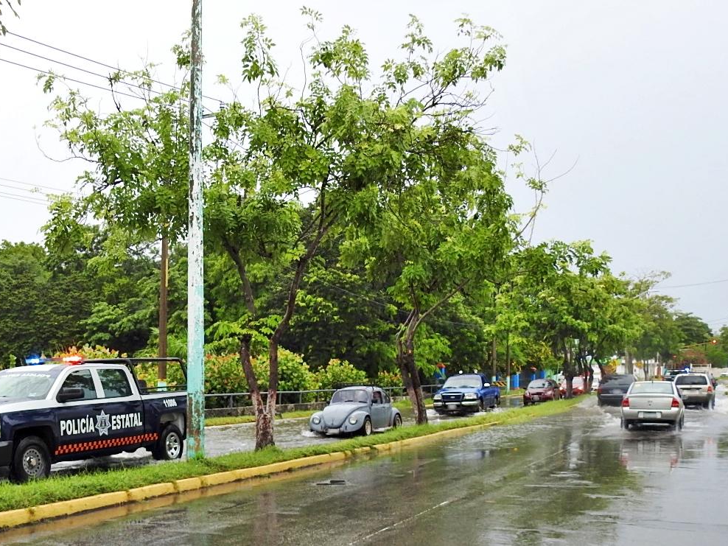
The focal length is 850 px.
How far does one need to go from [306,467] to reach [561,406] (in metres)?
29.0

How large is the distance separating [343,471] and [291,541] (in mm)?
7029

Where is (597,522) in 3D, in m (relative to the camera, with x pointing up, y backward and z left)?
(-2.93, -10.15, -2.74)

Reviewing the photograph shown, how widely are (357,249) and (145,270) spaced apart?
1744 inches

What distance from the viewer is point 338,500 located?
1178cm

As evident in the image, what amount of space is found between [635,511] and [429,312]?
1587 centimetres

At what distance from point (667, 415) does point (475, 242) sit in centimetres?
780

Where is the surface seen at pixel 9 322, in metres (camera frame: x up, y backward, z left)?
(-3.40, -56.96, 24.42)

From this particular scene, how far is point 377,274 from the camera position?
27211mm

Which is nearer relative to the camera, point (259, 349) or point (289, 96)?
point (289, 96)

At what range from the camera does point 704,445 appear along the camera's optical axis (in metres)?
21.1

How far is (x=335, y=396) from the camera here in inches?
977

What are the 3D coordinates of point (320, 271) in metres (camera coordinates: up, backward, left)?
(0.08, -44.94, 2.33)

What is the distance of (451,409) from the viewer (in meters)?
39.6

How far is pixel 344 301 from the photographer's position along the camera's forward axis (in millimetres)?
45997

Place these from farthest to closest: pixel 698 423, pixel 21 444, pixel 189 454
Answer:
pixel 698 423 → pixel 189 454 → pixel 21 444

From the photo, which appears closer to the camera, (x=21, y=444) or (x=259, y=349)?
(x=21, y=444)

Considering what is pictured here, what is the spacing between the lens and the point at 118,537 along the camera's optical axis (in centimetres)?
902

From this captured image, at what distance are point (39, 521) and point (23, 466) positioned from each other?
7.78 feet

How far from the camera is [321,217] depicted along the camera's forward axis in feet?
55.9

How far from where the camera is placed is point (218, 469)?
45.5ft

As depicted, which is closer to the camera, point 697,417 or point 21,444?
point 21,444

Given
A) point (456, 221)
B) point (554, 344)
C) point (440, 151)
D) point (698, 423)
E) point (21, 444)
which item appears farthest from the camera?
point (554, 344)
